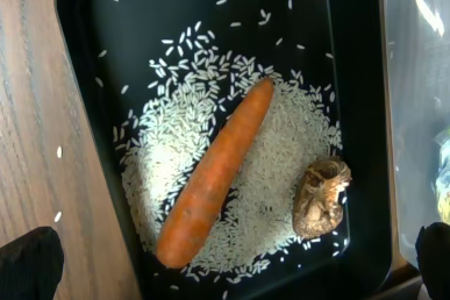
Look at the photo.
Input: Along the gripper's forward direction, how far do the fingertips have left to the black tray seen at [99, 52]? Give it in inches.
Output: 5.4 in
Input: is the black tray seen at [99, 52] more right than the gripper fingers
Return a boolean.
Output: False
